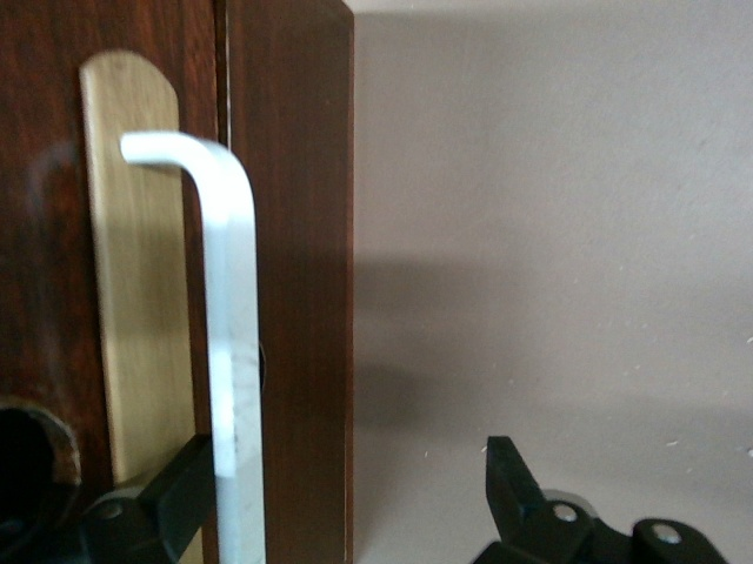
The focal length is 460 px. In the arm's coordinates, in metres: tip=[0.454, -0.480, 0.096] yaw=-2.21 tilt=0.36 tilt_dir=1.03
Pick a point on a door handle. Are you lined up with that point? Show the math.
Door handle: pixel (154, 295)
Spot straight below the gripper: (426, 373)
Offset right in the picture ≈ -0.039 m
Offset up in the picture ≈ 0.064 m
Picture right, in the arm's axes = (cos(yaw), sin(yaw)) = (cos(-2.21), sin(-2.21)) = (-0.597, -0.803)
Picture up, in the arm's axes = (-sin(yaw), cos(yaw)) = (0.803, -0.597)
Move = offset right × picture right + offset up × picture up = -0.039 × (-0.597, -0.803) + 0.064 × (0.803, -0.597) = (0.075, -0.007) m
New position = tip + move = (0.454, -0.480) + (0.075, -0.007) = (0.529, -0.487) m
Distance to move = √(0.075² + (-0.007)²) = 0.075 m
Lined up (within 0.02 m)? 0.075 ≥ 0.02, so no
